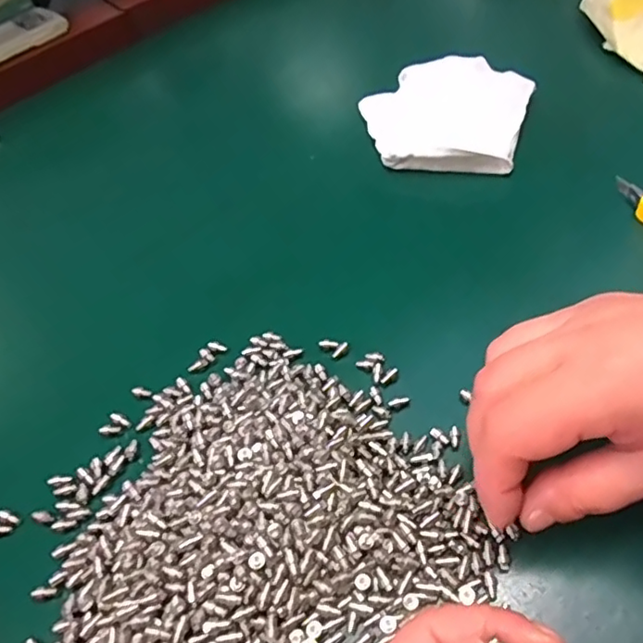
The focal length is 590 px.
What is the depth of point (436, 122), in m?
0.389
